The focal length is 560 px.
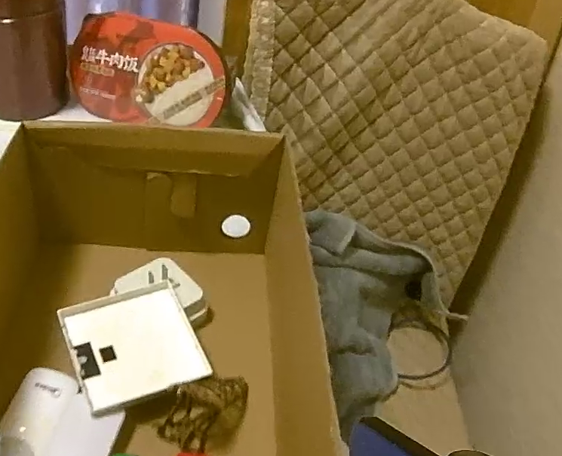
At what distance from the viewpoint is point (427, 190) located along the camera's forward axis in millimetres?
808

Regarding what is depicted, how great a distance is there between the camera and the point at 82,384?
0.352 metres

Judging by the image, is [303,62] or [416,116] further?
[416,116]

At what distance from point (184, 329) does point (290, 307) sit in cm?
7.8

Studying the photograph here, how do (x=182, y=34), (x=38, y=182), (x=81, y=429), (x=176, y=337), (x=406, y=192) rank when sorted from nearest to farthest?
(x=81, y=429) < (x=176, y=337) < (x=38, y=182) < (x=182, y=34) < (x=406, y=192)

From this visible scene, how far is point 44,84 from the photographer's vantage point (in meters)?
0.624

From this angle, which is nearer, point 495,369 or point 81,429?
point 81,429

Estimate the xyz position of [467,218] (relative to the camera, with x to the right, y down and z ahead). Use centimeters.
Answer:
(28.6, -1.9, 83.8)

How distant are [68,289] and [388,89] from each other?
48.1cm

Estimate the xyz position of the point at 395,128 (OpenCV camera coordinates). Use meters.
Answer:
(0.157, -0.135, 0.753)

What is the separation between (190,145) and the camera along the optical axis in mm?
432

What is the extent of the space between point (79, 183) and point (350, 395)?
19.52 inches

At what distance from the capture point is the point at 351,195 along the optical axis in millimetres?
801

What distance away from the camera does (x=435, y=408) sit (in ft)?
2.671

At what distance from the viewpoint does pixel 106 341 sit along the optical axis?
380mm

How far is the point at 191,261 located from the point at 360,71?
35.7 centimetres

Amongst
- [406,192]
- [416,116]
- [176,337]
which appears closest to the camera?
[176,337]

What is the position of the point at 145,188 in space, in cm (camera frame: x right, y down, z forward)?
(-10.8, -3.3, 45.1)

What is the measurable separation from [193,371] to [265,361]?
7.6cm

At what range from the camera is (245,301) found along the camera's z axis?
47.3 cm

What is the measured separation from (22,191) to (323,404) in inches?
11.61

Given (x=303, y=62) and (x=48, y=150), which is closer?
(x=48, y=150)

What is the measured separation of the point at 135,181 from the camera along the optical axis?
0.448m
